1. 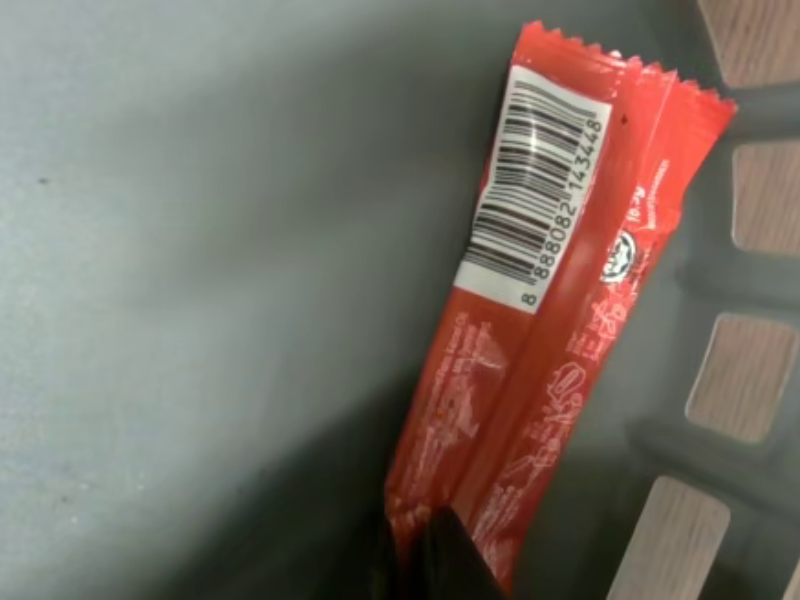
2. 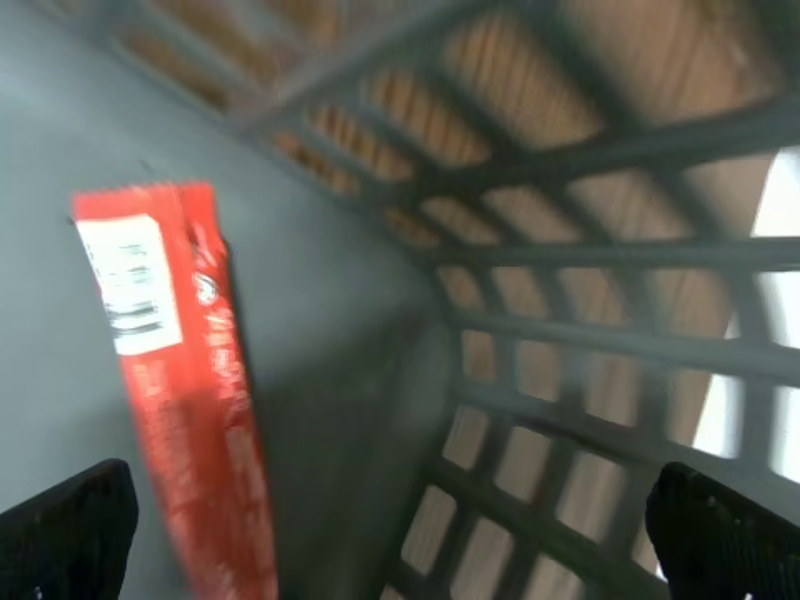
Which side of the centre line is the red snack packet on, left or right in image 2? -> left
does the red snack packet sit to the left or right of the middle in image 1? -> right
